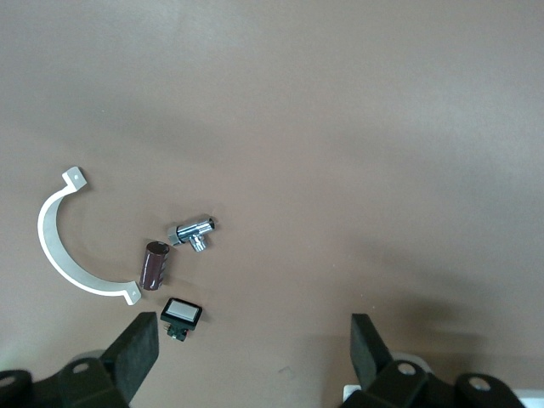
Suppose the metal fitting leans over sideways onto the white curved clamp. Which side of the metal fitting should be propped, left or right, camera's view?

Left

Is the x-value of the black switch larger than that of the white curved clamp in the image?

Yes

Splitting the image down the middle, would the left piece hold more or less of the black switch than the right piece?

More

